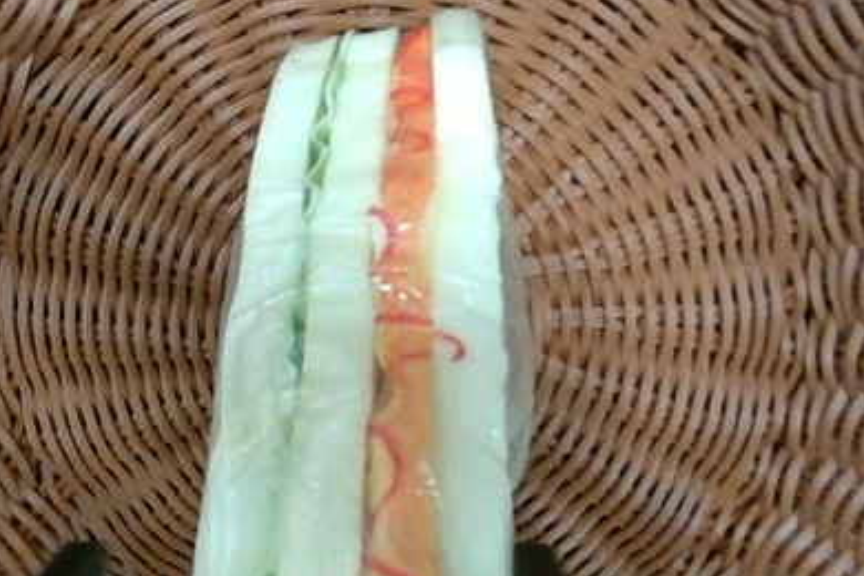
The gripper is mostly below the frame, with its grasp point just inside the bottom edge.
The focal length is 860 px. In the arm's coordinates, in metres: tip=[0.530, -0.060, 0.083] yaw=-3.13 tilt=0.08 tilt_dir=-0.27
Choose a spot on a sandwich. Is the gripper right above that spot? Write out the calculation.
Sandwich: pixel (362, 415)
Where the gripper would land: (314, 570)
Offset right in the picture ≈ 0.011 m
Offset up in the picture ≈ 0.037 m
Picture right, in the arm's axes = (cos(yaw), sin(yaw)) = (cos(-3.13), sin(-3.13)) = (-1.000, -0.012)
Picture up, in the arm's axes = (-sin(yaw), cos(yaw)) = (0.012, -1.000)
Move = offset right × picture right + offset up × picture up = 0.011 × (-1.000, -0.012) + 0.037 × (0.012, -1.000) = (-0.011, -0.037) m
Goal = tip + move = (0.530, -0.060) + (-0.011, -0.037) = (0.519, -0.097) m
Length of the move = √((-0.011)² + (-0.037)²) = 0.039 m
Lined up (within 0.02 m)? 0.039 ≥ 0.02, so no
